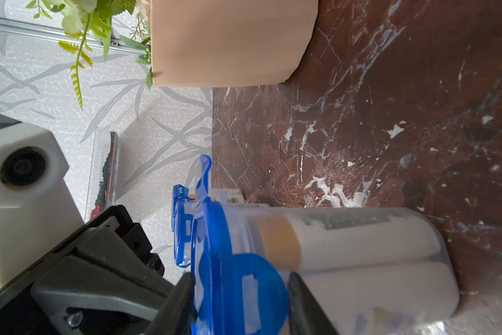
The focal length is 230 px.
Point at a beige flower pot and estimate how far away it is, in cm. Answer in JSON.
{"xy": [235, 0], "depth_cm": 22.4}
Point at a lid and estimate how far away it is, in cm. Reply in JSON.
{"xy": [239, 291], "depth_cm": 8.1}
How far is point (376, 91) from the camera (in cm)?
19.2
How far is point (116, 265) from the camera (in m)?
0.127
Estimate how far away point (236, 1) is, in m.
0.225
